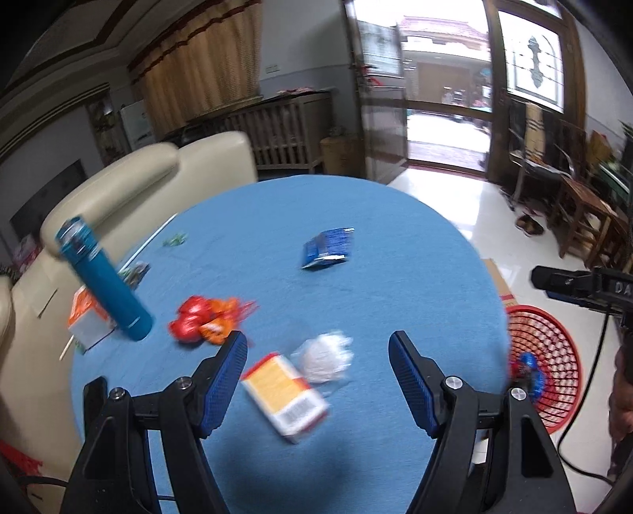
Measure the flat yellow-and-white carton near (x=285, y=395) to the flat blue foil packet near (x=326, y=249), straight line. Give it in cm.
24.7
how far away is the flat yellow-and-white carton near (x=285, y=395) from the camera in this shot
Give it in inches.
8.0
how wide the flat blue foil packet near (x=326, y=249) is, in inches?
3.3
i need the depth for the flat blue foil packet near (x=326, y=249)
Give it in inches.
15.5
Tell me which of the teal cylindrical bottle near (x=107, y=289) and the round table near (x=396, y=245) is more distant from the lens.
round table
